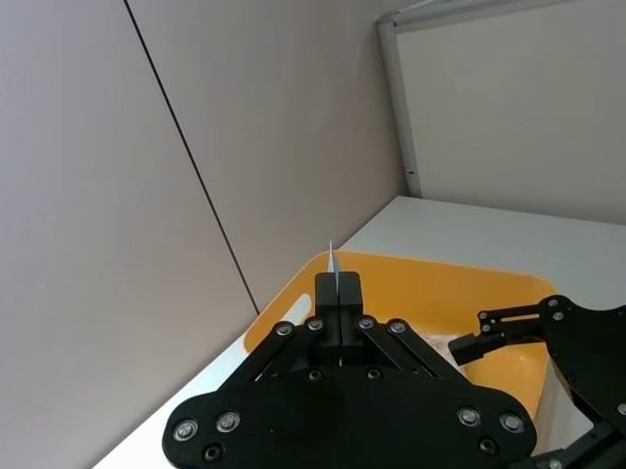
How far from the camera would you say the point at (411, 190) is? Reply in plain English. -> About 35.9 inches.
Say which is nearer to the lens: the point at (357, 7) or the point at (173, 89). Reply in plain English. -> The point at (173, 89) is in front.
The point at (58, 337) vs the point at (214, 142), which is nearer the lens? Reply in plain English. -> That would be the point at (58, 337).
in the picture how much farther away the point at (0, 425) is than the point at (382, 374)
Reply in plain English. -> About 11.9 inches.
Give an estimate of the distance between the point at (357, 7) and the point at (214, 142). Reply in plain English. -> I'd say 14.2 inches.
